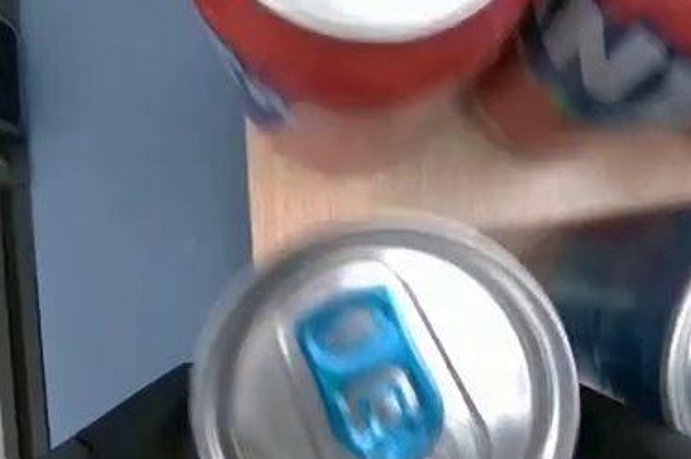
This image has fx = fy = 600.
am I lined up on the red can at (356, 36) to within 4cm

Nope

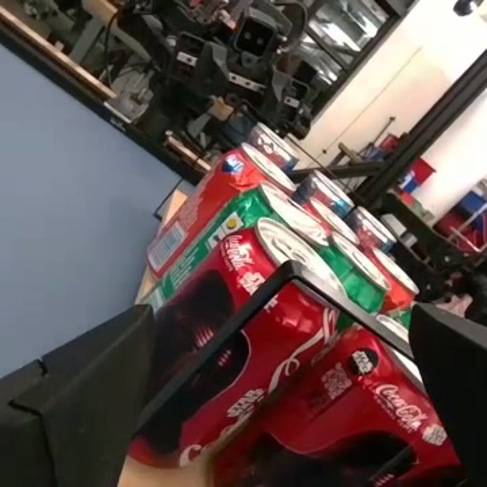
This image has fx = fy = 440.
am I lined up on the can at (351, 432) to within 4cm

Nope

